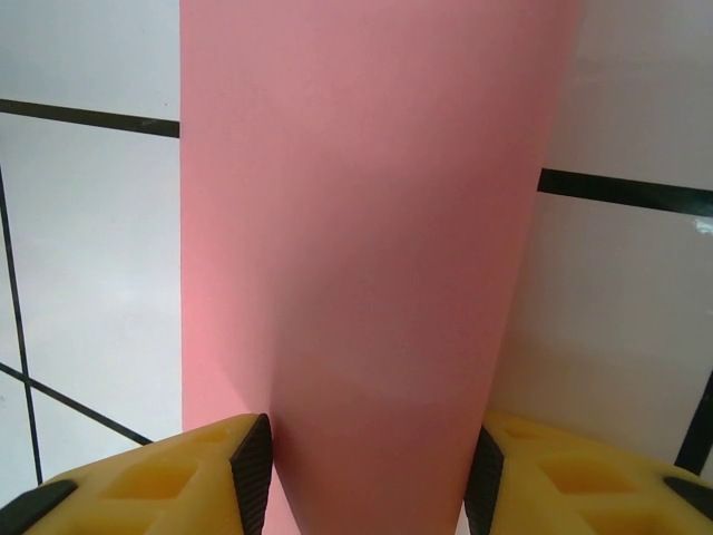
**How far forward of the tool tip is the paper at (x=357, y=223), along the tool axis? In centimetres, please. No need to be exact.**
about 1 centimetre

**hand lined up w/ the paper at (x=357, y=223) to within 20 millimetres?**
no

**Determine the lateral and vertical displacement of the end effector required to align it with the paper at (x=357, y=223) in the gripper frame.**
left 2 millimetres and up 43 millimetres

